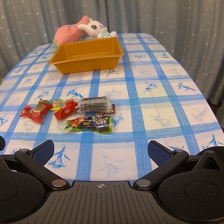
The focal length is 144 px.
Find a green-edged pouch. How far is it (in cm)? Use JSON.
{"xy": [90, 124], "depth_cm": 31.8}
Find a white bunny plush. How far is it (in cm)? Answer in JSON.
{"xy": [96, 28], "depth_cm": 62.8}
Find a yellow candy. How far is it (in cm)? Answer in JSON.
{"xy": [56, 104], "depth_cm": 39.1}
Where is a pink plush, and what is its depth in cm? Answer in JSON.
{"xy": [68, 32], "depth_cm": 66.2}
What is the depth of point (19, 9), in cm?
72.4
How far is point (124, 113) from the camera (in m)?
0.354
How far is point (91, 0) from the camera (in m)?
0.689
